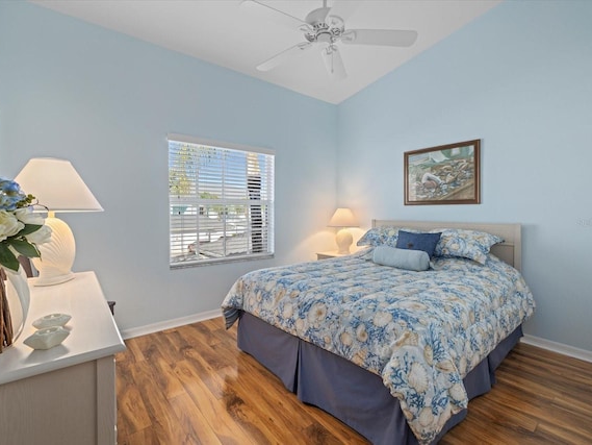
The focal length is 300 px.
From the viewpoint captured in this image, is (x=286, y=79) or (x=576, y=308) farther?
(x=286, y=79)

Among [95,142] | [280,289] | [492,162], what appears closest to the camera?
[280,289]

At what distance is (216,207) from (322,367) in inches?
85.1

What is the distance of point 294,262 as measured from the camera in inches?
160

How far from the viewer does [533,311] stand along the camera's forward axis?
2.62 m

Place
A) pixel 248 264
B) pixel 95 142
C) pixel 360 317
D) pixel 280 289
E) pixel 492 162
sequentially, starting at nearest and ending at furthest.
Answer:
pixel 360 317
pixel 280 289
pixel 95 142
pixel 492 162
pixel 248 264

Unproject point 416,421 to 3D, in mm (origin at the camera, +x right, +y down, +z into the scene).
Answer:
(504, 834, 1262)

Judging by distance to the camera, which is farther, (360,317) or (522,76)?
(522,76)

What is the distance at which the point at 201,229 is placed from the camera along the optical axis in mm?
3243

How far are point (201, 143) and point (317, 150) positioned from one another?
1774 millimetres

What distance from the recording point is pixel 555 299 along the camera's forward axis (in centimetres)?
269

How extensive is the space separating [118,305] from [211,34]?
2.70 metres

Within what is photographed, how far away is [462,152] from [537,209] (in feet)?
2.84

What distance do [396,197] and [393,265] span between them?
4.50ft

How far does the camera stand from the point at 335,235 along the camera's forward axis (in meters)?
4.57

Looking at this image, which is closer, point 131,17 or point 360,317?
point 360,317

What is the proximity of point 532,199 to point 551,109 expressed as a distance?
78 cm

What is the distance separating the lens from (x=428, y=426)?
4.12 feet

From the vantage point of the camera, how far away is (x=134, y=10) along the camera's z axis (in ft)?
7.90

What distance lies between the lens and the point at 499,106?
9.64 feet

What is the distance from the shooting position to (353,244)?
13.8 ft

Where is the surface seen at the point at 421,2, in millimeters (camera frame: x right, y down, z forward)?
(1110, -1948, 2667)

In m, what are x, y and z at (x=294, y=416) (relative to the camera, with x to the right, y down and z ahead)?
(-0.01, 1.15, 1.75)
